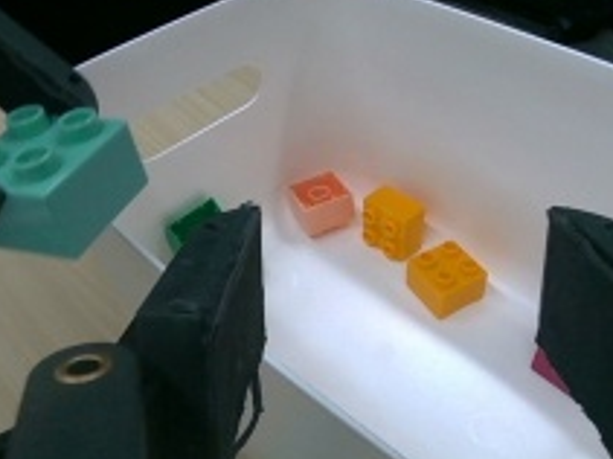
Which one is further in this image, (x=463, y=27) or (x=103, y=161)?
(x=463, y=27)

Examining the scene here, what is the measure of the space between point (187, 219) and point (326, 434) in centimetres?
20.6

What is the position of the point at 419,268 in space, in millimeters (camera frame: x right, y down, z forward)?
(62, 21, 339)

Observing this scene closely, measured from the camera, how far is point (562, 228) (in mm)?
88

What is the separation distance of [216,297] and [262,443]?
0.604 ft

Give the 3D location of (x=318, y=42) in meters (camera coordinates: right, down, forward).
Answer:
(0.007, -0.104, 0.347)

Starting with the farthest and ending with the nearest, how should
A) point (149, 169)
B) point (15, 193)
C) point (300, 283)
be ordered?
point (300, 283)
point (149, 169)
point (15, 193)

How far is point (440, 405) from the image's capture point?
30.3 cm

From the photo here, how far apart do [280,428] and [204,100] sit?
36.5cm

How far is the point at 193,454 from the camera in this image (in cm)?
7.2

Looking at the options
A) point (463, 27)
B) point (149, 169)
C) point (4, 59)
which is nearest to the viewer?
point (4, 59)

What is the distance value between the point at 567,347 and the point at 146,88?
0.256 meters

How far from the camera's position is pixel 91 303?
37.7 cm

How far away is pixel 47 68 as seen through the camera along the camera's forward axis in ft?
0.527

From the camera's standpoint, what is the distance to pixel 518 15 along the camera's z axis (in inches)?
69.46

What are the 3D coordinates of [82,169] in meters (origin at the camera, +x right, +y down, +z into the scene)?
(-0.050, -0.014, 0.145)

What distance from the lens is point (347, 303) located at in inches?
13.92

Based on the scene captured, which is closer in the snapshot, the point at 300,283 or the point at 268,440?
the point at 268,440

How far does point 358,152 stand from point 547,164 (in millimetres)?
123

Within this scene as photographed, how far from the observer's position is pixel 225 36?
318mm

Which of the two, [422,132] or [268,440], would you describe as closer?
[268,440]

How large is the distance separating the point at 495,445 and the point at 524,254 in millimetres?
102

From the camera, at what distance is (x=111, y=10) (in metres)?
1.062
